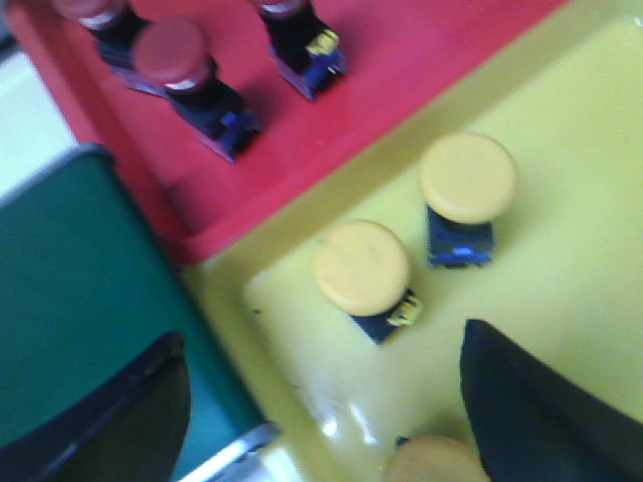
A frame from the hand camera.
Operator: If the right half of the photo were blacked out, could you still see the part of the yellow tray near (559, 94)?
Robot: no
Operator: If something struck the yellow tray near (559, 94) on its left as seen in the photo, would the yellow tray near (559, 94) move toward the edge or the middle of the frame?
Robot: the edge
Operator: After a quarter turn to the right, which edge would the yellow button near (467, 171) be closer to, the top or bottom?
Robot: bottom
